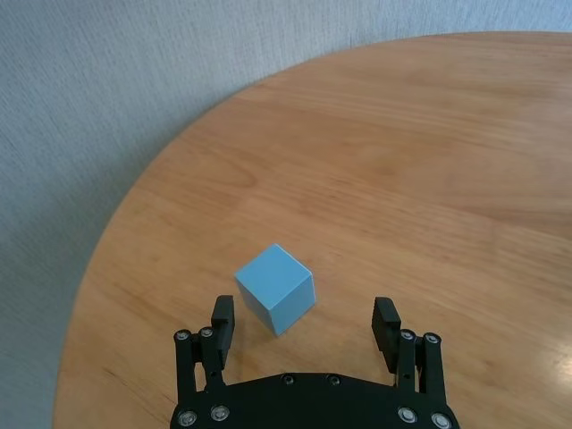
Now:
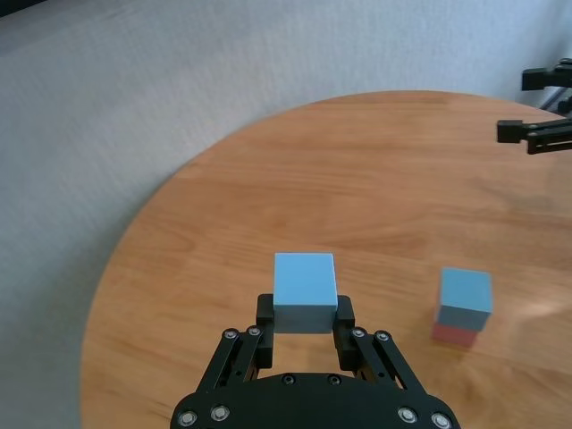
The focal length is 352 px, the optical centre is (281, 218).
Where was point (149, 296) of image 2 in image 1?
[185, 238]
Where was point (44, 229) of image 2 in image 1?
[56, 128]
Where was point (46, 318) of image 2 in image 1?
[44, 248]
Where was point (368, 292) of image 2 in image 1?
[548, 293]
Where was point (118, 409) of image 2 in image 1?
[115, 403]
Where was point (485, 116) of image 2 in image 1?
out of view
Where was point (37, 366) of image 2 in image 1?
[26, 306]
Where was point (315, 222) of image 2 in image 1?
[441, 176]
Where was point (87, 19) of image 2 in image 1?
out of view
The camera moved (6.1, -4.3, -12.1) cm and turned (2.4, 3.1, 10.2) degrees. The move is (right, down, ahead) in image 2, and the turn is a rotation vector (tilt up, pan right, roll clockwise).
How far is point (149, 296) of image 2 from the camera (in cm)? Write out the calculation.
In image 1: (185, 238)
Lens distortion: small
Without the rotation = (185, 238) rotated by (-2.4, -3.1, -10.2) degrees = (170, 272)
Parallax in y = 272 - 296 = -24 px
Pixels from centre = 272 - 218 = 54 px
Depth = (focal length × move down - pixels from centre × move ahead) / parallax = (352 × (-4.3) - 54 × (-12.1)) / (-24) = (-1513.6 - (-653.4)) / (-24) = -860.2 / (-24) = 35.8 cm
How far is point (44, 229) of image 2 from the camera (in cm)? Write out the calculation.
In image 1: (56, 128)
Lens distortion: small
Without the rotation = (56, 128) rotated by (-2.4, -3.1, -10.2) degrees = (18, 184)
Parallax in y = 184 - 229 = -45 px
Pixels from centre = 184 - 218 = -34 px
Depth = (focal length × move down - pixels from centre × move ahead) / parallax = (352 × (-4.3) - (-34) × (-12.1)) / (-45) = (-1513.6 - 411.4) / (-45) = -1925 / (-45) = 42.8 cm
